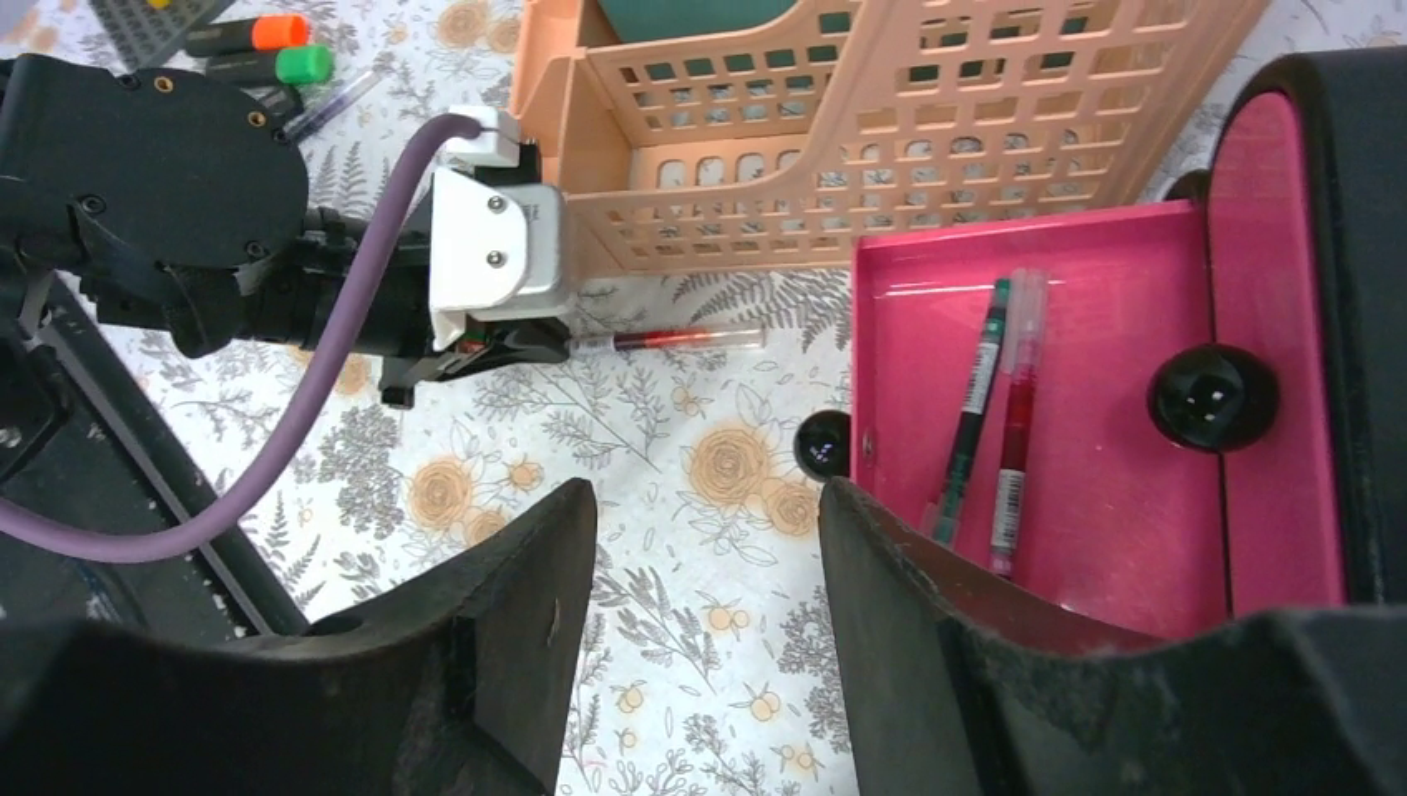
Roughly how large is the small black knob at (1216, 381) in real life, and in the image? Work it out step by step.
Physical size ≈ 2.9 cm
Endpoints: (1203, 449), (1224, 345)
Size in pixels = √((1224 - 1203)² + (449 - 345)²) = 106 px
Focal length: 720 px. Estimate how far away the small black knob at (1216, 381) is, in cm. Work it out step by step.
Depth = focal length · physical size / size in pixels = 720 · 2.9 / 106 = 19.7 cm
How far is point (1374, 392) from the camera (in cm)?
16.0
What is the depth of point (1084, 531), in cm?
27.1
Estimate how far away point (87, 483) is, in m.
0.477
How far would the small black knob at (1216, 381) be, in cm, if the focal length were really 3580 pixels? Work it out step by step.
Depth = focal length · physical size / size in pixels = 3580 · 2.9 / 106 = 97.9 cm
